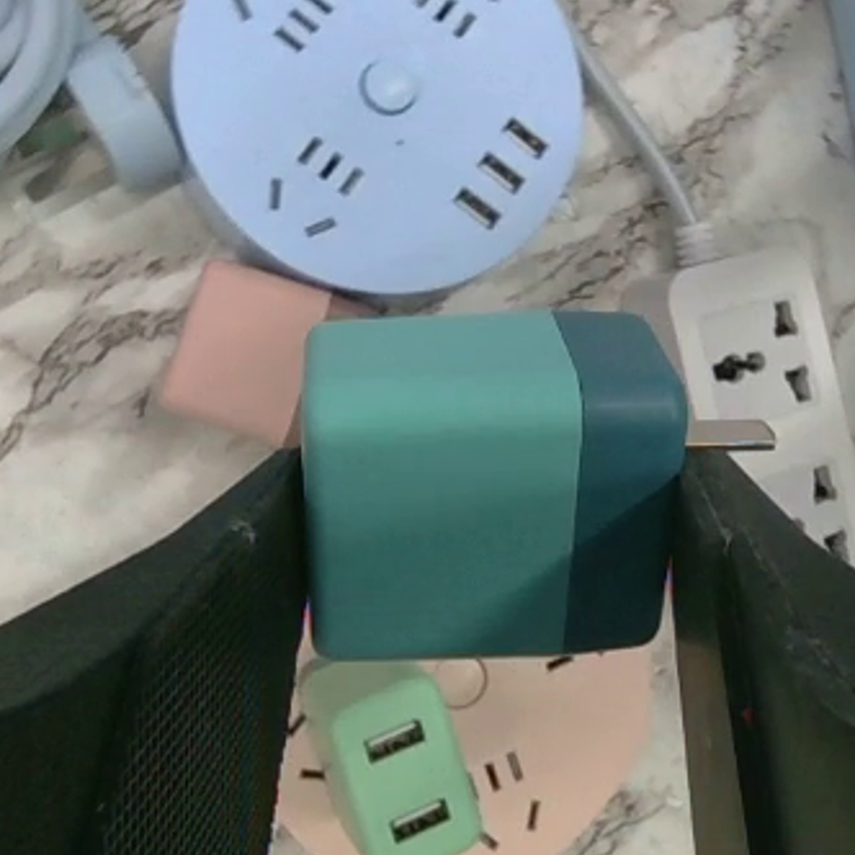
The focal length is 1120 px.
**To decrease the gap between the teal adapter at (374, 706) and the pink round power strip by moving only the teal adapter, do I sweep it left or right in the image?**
Right.

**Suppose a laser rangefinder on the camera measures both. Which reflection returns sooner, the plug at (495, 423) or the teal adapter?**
The plug.

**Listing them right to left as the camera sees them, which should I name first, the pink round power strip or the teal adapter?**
The pink round power strip.

